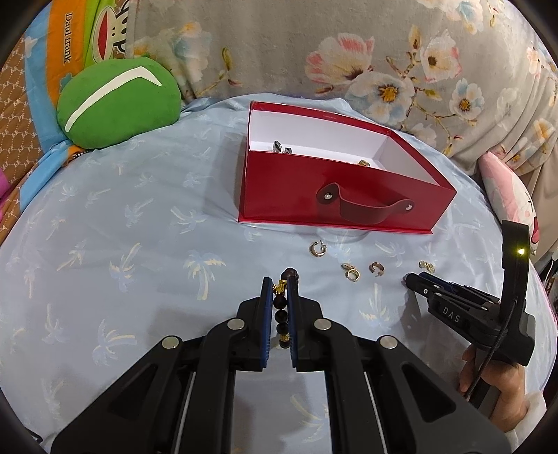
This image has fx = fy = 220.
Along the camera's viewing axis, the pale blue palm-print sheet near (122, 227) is 213 mm out.
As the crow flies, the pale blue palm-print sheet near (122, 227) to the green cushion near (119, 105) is 349 mm.
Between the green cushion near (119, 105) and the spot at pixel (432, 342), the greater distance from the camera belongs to the green cushion near (119, 105).
